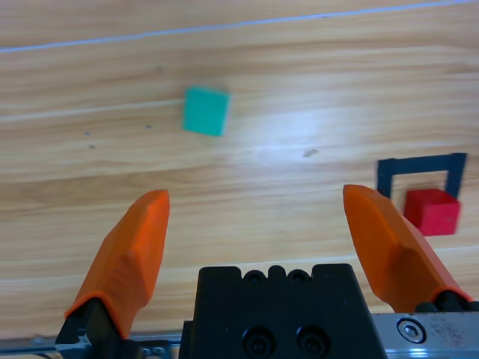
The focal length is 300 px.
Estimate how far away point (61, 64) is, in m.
0.30
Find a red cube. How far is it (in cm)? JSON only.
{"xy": [432, 212], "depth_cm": 31.6}
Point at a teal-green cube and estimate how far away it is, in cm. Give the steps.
Pixel: (206, 111)
Endpoints: (183, 108), (228, 114)
Span in the image = √((228 − 183)² + (114 − 108)²) = 45 px
Actual span ≈ 4.2 cm
Depth = focal length × actual span ÷ span in the image = 300 × 4.2 ÷ 45 = 28.0 cm
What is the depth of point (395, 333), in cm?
6.7
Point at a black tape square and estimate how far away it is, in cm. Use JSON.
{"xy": [420, 165], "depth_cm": 33.9}
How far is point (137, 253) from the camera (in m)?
0.10
